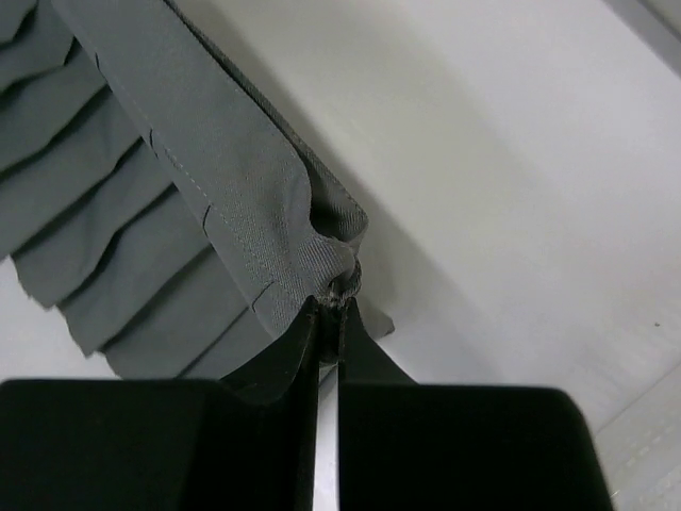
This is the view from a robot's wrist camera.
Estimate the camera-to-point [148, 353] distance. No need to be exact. 33 cm
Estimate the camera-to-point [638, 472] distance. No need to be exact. 32 cm
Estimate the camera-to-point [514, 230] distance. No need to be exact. 33 cm
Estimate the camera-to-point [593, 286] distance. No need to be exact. 32 cm
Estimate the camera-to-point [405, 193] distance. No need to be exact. 33 cm
